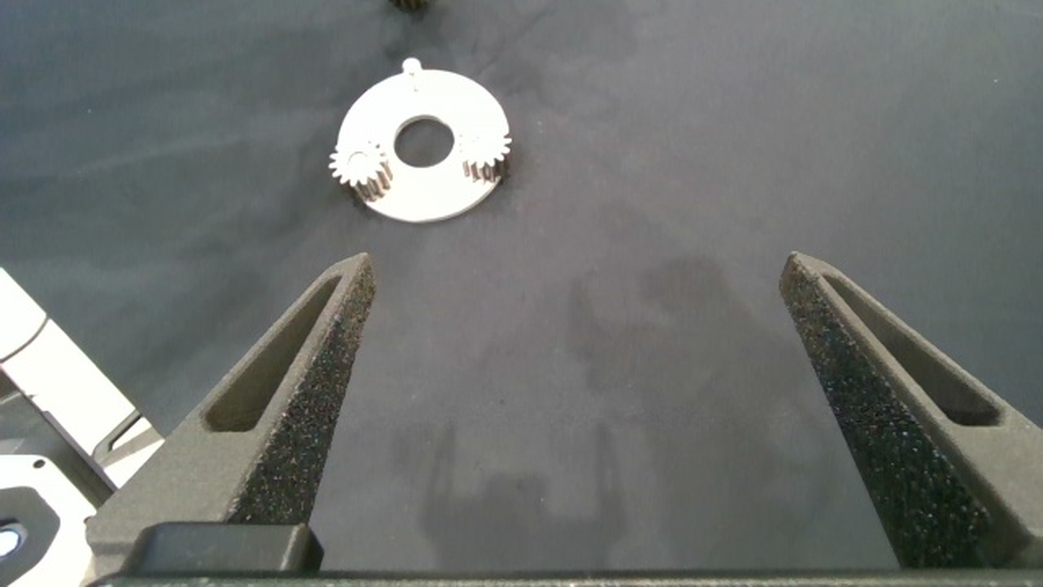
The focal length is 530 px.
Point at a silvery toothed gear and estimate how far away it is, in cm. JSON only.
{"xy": [418, 194], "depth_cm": 41.3}
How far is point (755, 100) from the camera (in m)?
0.449
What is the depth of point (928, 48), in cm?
46.6
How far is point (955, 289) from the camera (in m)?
0.398
